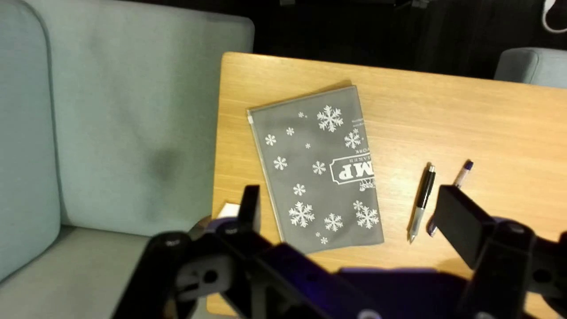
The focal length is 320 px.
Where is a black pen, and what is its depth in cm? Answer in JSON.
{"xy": [428, 178], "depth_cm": 53.7}
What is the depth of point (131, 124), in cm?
79.5
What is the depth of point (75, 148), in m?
0.816
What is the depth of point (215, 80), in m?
0.759
